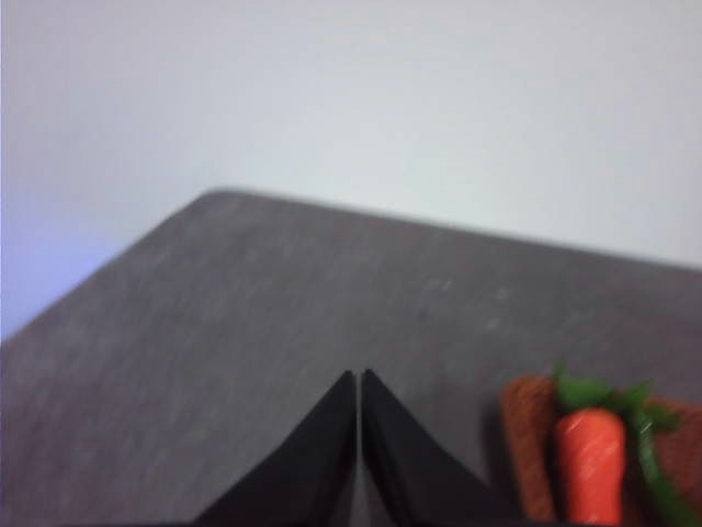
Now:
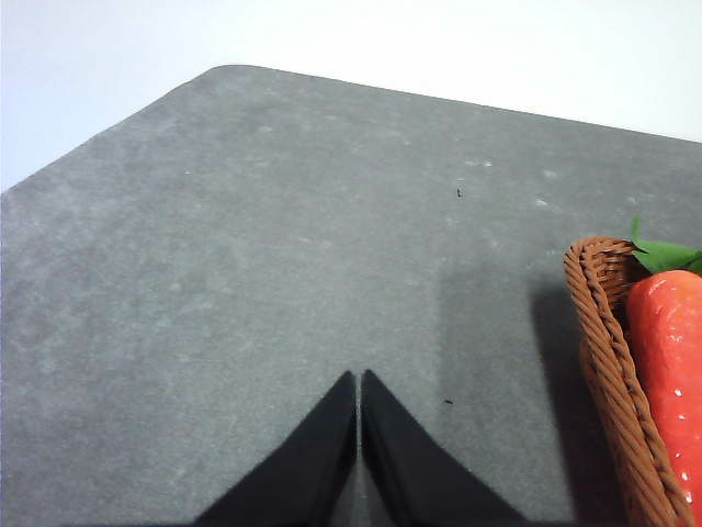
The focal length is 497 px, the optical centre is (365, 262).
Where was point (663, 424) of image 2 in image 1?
out of view
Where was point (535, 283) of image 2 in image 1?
[487, 406]
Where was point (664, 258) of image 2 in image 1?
[583, 396]
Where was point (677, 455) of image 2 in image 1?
out of view
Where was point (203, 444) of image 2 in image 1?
out of view
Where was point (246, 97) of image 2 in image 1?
[234, 223]
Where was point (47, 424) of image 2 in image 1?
out of view
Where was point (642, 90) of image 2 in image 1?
[579, 216]
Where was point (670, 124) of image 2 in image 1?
[607, 244]
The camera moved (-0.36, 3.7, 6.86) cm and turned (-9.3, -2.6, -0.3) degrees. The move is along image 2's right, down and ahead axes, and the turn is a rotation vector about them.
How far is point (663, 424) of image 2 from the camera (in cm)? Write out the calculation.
Match in image 1: out of view, so can't triangulate
Estimated depth ~ 22.5 cm
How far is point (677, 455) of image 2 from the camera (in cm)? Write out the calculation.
Match in image 1: out of view, so can't triangulate
Estimated depth ~ 21.4 cm
